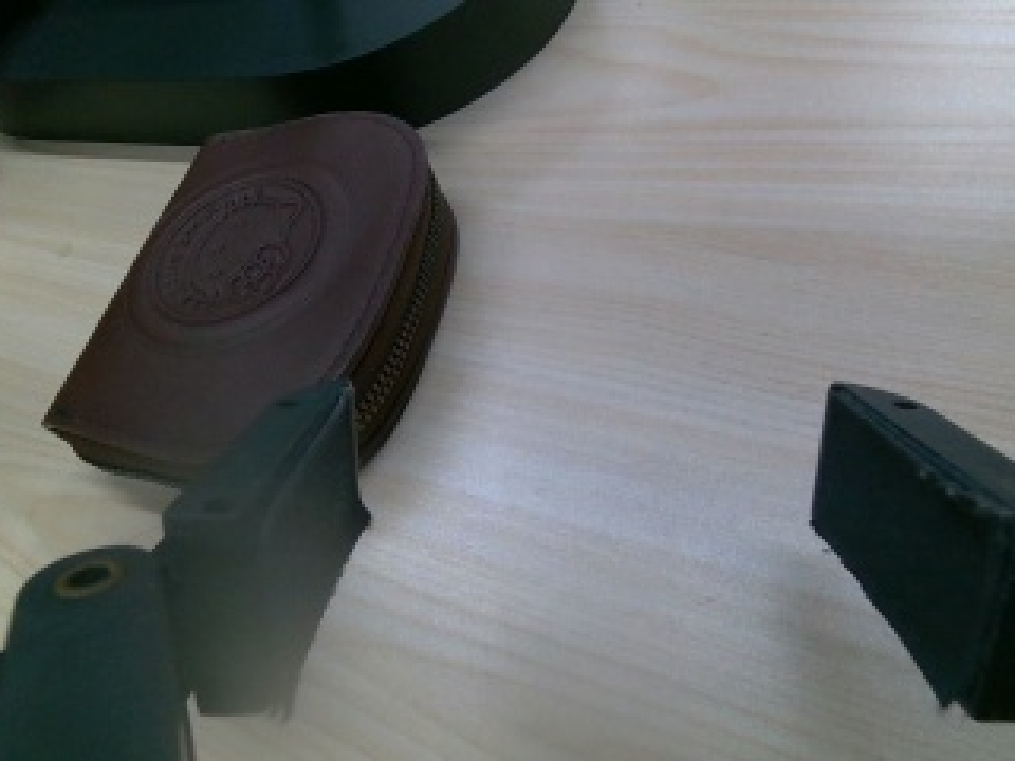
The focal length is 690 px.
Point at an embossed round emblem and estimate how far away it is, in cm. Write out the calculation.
Pixel: (239, 242)
Edges: (155, 302), (314, 197)
Apparent span = sqrt((314 - 155)^2 + (302 - 197)^2) = 191 px
Actual span: about 4.7 cm
Distance = focal length * actual span / apparent span = 690 * 4.7 / 191 = 17.0 cm
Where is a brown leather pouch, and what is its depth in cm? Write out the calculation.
Pixel: (280, 293)
Edges: (185, 480), (392, 119)
Apparent span = sqrt((392 - 185)^2 + (480 - 119)^2) = 416 px
Actual span: about 10.6 cm
Distance = focal length * actual span / apparent span = 690 * 10.6 / 416 = 17.6 cm
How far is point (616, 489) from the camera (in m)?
0.147
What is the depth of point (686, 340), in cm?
16.0
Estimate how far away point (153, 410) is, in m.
0.154
